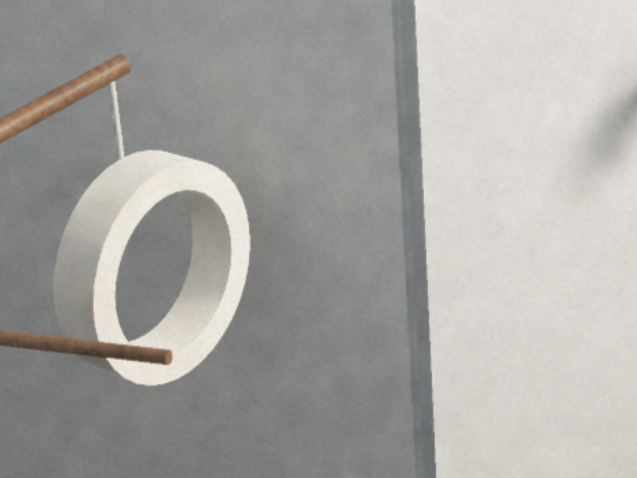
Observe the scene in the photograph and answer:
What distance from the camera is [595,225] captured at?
82.1 centimetres

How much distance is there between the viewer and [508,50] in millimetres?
763

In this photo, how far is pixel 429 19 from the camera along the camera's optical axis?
0.74m

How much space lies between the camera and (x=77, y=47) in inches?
32.98

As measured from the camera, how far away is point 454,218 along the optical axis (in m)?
0.79

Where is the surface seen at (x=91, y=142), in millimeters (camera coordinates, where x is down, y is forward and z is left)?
(-49, 860, 115)

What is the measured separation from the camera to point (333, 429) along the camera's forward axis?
2.835ft

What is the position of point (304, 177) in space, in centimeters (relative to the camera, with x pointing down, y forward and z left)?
(-2.9, 80.5, 0.7)

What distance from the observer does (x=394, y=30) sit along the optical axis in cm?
74.8

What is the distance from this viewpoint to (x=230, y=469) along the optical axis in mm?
912

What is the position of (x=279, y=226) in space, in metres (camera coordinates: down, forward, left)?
(-0.006, 0.825, 0.019)

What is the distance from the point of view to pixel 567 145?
2.612 feet
